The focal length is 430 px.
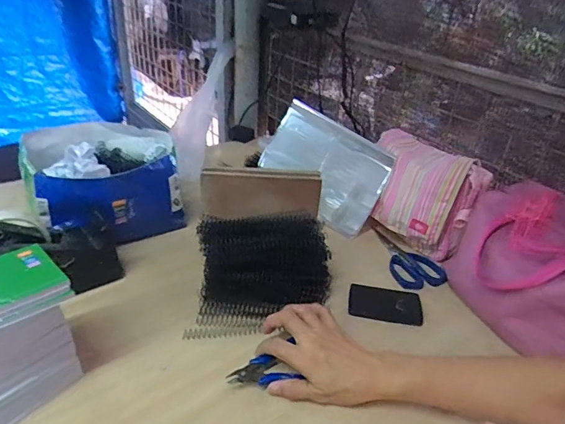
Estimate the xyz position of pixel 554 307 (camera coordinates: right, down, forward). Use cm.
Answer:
(34.0, 11.9, 52.7)

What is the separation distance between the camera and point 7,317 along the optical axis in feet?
1.28

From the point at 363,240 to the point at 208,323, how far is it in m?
0.35

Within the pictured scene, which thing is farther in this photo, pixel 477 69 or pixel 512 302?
pixel 477 69

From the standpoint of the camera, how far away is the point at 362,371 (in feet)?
1.51

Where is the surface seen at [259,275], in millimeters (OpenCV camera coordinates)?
(-30, 86, 588)

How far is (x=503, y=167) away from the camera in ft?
2.40

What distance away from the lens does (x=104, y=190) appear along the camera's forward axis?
634mm

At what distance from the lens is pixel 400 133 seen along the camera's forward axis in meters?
0.82

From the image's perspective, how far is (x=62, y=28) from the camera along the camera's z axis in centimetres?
186.5

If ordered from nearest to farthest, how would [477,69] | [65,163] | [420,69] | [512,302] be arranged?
1. [512,302]
2. [65,163]
3. [477,69]
4. [420,69]

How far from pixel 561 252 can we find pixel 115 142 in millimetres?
745

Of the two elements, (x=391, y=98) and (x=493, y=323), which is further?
(x=391, y=98)

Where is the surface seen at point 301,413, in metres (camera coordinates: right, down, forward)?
(0.021, 0.215, 0.461)

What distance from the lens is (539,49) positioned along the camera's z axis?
0.68 meters

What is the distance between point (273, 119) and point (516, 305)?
0.89 metres

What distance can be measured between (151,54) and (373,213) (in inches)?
62.48

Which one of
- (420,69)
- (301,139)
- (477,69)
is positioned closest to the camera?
(477,69)

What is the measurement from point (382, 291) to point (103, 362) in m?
0.39

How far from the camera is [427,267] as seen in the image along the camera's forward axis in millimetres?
716

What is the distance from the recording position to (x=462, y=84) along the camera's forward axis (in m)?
0.74

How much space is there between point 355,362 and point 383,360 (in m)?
0.03

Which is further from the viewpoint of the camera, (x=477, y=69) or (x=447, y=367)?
(x=477, y=69)
